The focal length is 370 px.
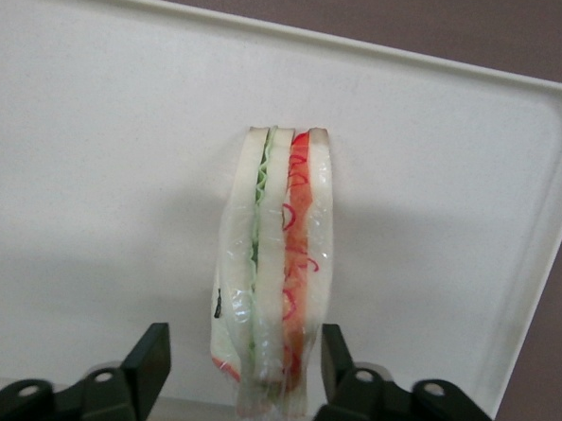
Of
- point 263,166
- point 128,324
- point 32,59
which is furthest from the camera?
point 128,324

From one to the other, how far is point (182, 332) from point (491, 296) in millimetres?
211

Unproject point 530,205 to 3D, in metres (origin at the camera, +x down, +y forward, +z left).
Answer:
(-0.003, 0.236, -0.160)

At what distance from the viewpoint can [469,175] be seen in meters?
0.230

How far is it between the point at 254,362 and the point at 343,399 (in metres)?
0.063

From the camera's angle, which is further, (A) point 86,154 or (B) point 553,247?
(B) point 553,247

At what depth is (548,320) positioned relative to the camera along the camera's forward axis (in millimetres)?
255

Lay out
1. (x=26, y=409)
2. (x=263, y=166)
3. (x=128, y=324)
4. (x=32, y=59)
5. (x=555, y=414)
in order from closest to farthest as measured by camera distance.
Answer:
(x=26, y=409) < (x=263, y=166) < (x=32, y=59) < (x=128, y=324) < (x=555, y=414)

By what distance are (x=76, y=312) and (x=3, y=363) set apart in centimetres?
6.5

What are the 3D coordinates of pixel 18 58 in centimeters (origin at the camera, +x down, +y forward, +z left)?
(-8.5, 20.4, 14.7)

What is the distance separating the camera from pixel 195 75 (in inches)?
8.28

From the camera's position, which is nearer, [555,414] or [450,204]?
[450,204]

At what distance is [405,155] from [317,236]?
0.314 ft

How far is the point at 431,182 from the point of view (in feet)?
0.754

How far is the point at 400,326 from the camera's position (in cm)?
25.0

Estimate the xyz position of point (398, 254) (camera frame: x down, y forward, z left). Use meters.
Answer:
(0.029, 0.239, -0.076)

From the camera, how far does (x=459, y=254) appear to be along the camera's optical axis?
0.790ft

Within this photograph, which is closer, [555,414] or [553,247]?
[553,247]

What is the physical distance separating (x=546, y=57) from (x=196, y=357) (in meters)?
0.286

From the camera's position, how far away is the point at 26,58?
0.204 metres

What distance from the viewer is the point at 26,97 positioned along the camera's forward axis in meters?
0.208

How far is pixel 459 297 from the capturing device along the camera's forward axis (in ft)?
0.812

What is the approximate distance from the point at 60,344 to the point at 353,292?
20.0cm
